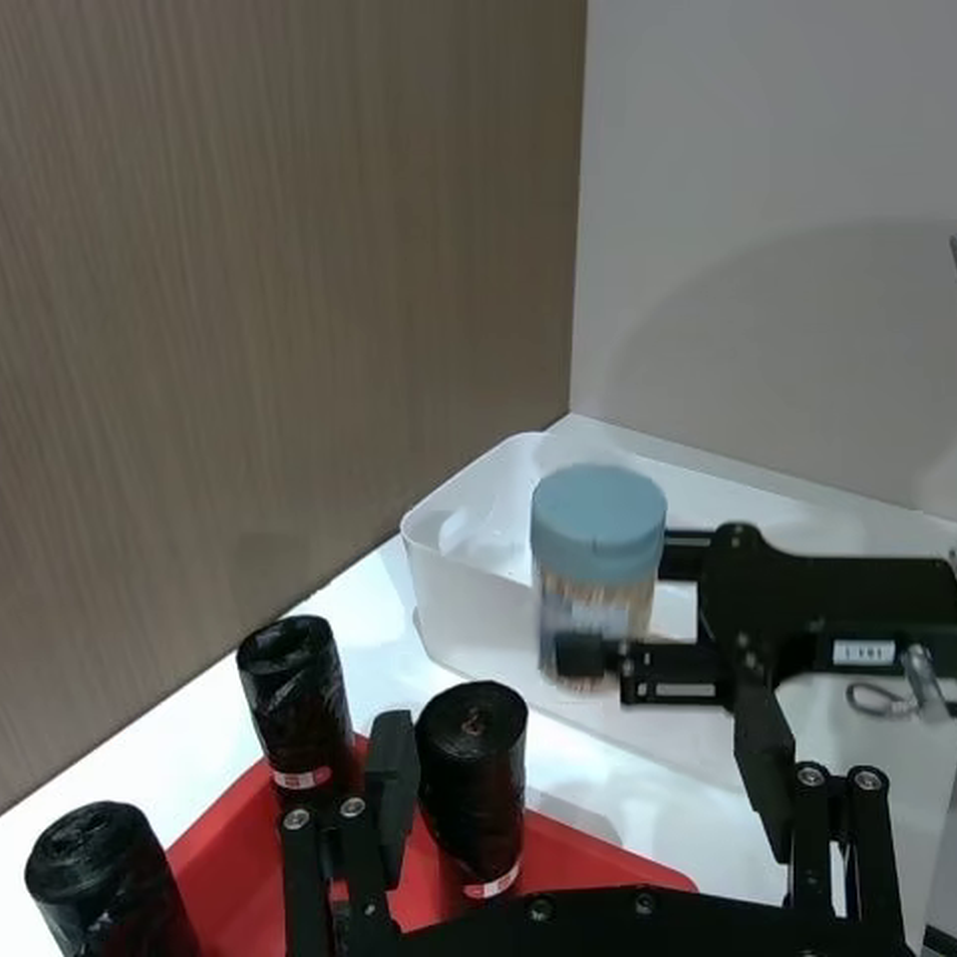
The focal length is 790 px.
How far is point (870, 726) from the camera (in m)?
0.551
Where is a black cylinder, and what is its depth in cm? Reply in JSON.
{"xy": [98, 878], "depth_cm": 28.6}
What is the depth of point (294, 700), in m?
0.367
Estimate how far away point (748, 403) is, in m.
0.855
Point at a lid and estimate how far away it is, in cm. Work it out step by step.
Location: (595, 513)
Endpoints: (531, 518), (662, 529)
Size in the image = √((662 - 531)² + (529 - 518)²) = 131 px
Physical size ≈ 4.6 cm
Distance = focal length × physical size / size in the image = 790 × 4.6 / 131 = 27.7 cm
